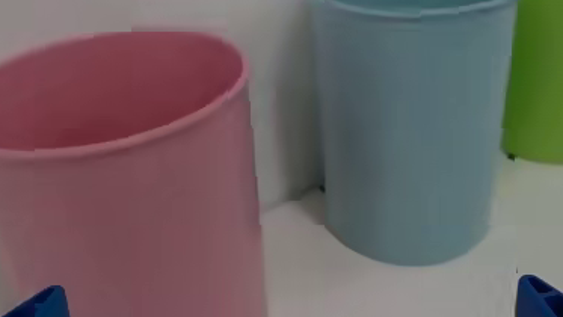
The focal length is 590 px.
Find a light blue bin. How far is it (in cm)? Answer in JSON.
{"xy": [414, 115], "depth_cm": 42.9}
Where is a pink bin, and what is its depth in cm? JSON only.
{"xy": [127, 249], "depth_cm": 29.0}
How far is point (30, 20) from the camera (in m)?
0.402
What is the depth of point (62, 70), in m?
0.386
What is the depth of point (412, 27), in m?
0.392
